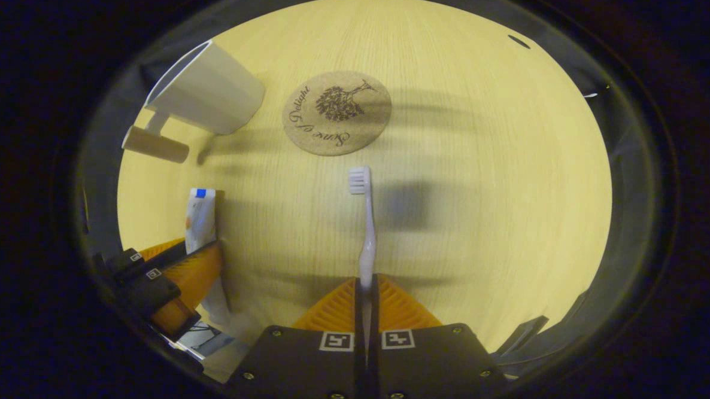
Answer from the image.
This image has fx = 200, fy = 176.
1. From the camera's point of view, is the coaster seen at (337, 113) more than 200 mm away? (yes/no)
no
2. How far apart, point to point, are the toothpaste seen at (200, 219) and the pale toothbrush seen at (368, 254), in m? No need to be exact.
Roughly 0.16 m in a straight line.
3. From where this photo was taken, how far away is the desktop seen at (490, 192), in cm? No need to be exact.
It's about 13 cm away.
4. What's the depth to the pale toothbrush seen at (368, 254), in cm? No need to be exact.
It's 14 cm away.
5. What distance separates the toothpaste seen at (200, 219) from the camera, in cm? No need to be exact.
Its depth is about 14 cm.
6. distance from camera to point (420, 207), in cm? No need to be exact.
Depth: 14 cm.
